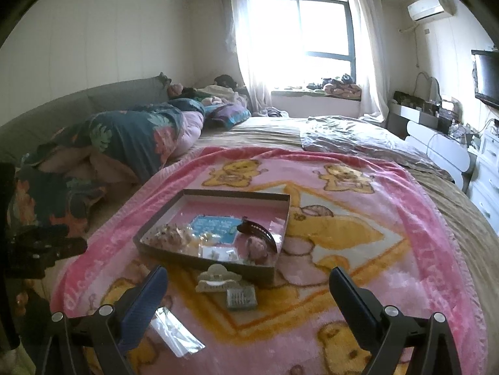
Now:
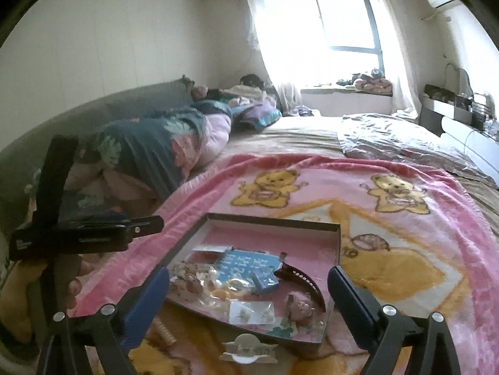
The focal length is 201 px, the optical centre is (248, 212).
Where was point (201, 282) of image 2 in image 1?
[180, 235]
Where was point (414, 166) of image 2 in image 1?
[365, 159]
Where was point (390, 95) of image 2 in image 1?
[359, 99]
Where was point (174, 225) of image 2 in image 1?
[154, 201]
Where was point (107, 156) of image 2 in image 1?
[98, 141]
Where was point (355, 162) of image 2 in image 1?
[311, 154]
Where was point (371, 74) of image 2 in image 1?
[342, 79]
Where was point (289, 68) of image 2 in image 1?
[262, 71]
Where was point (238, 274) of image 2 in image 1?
[209, 231]
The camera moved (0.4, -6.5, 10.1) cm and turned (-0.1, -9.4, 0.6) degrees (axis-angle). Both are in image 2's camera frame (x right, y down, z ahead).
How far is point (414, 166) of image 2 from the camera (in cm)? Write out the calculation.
Same point in image 1: (365, 159)
Lens distortion: too large to triangulate
Depth by eye ≈ 51.4 cm
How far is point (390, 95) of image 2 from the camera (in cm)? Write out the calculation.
Same point in image 1: (359, 99)
Lens distortion: too large to triangulate
Depth by eye ≈ 178.6 cm
